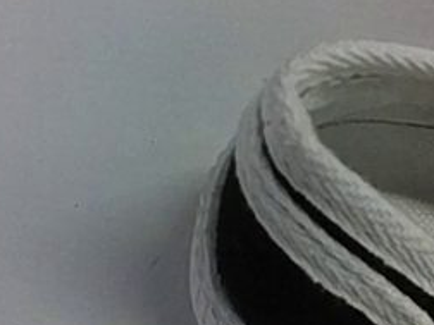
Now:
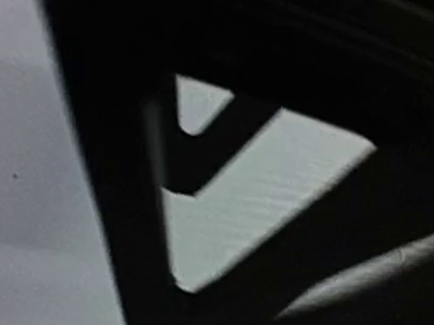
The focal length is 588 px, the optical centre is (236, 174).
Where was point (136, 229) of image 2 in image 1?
moved
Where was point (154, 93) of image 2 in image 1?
moved
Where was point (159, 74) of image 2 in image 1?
moved
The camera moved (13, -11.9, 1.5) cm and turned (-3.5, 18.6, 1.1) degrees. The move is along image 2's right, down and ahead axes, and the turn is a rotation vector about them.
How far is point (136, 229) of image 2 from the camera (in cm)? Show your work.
In image 1: it moved, so can't triangulate
Depth by eye ~ 8.6 cm
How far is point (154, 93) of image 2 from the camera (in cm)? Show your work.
In image 1: it moved, so can't triangulate
Depth by eye ~ 6.7 cm
